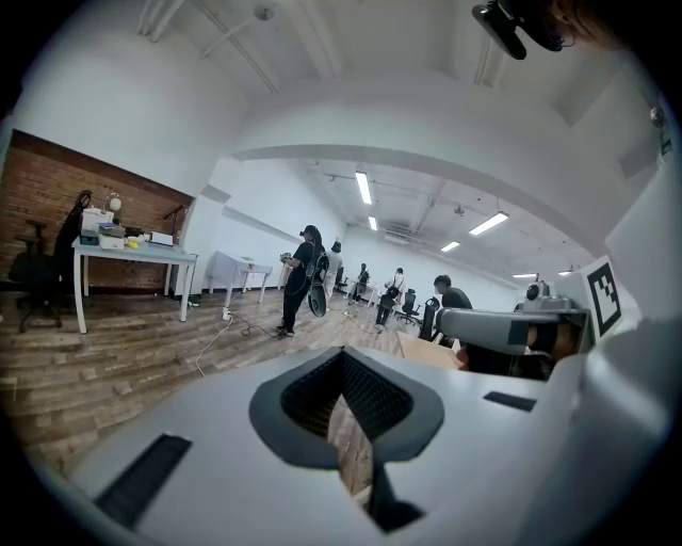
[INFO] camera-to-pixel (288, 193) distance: 3.09m
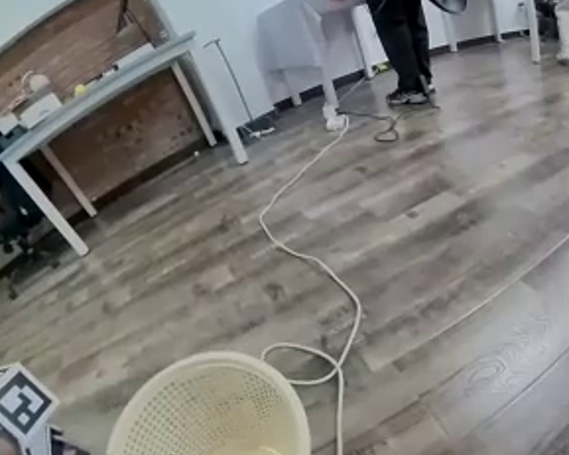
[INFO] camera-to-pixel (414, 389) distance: 0.52m
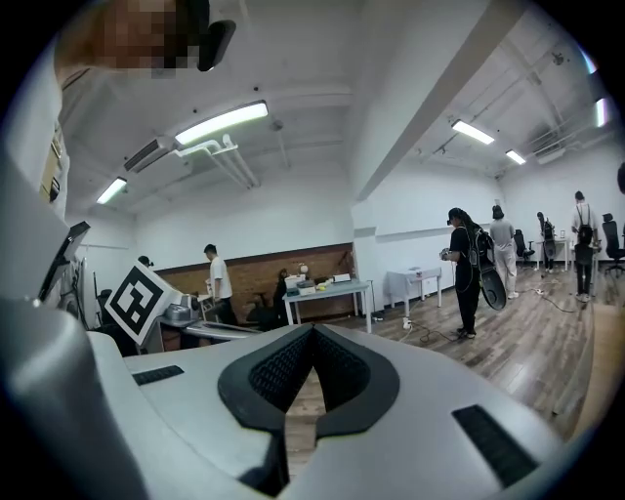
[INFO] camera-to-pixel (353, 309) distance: 2.60m
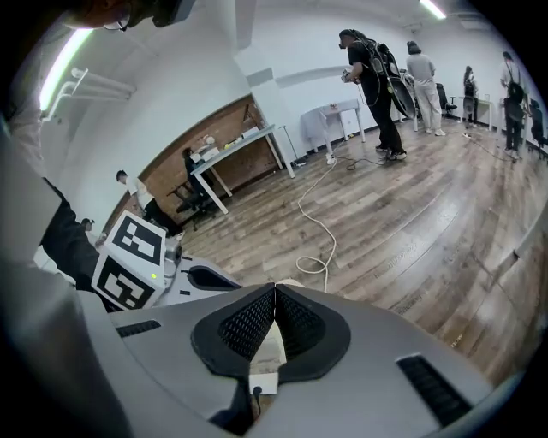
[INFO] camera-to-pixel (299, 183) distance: 1.55m
